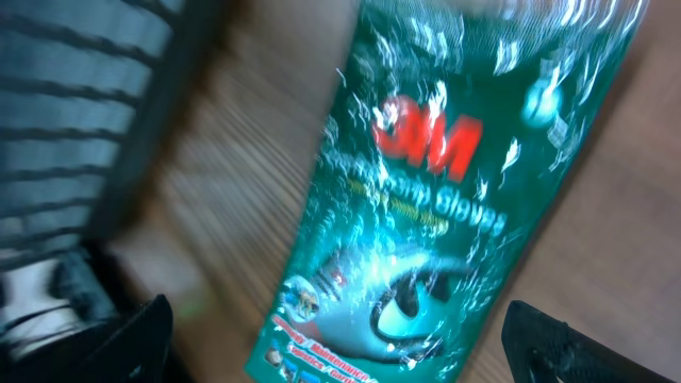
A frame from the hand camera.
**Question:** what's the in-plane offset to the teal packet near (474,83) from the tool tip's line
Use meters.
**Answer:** The move is 0.072 metres right and 0.047 metres up.

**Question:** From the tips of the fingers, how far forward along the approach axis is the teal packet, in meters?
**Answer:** It's 0.118 metres.

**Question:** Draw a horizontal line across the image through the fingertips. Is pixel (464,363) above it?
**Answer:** No.

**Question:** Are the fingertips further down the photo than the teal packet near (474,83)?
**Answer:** Yes.

